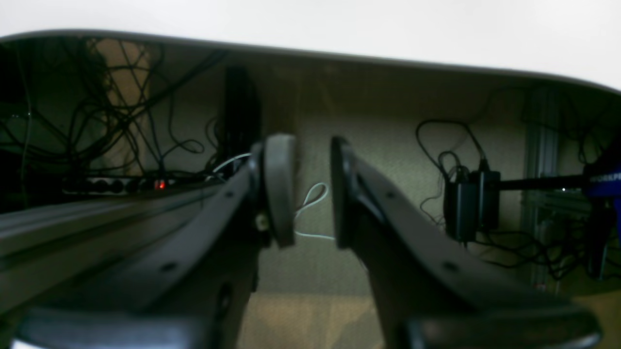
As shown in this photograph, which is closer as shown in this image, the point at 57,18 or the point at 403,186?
the point at 57,18

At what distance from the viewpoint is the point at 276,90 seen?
0.889 metres

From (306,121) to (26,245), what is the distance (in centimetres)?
79.8

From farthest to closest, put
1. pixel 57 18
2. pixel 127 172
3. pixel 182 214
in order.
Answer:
pixel 127 172
pixel 182 214
pixel 57 18

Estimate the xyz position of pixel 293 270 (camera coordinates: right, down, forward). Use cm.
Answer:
(-6.0, 32.6, 91.0)

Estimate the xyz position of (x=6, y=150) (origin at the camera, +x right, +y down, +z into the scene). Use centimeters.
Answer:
(-90.5, -7.2, 77.2)

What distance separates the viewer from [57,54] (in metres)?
0.804

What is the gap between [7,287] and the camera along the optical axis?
0.135 metres

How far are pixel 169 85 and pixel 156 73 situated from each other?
53mm

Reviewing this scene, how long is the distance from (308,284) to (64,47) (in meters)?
1.073

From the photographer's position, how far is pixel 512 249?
0.970m

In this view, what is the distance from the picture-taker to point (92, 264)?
20.0 cm

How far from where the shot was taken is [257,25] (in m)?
0.143

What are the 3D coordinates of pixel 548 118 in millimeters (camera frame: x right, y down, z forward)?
(892, -214, 986)

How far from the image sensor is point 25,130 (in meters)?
0.801

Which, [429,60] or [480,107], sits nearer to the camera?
[429,60]

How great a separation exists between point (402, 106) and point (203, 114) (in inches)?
26.60

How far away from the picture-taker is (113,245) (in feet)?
0.736

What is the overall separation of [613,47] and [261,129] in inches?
31.89

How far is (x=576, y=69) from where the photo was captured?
0.517ft

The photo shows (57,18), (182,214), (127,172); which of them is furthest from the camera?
(127,172)

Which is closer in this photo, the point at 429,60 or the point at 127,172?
the point at 429,60

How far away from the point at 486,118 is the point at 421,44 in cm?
100.4
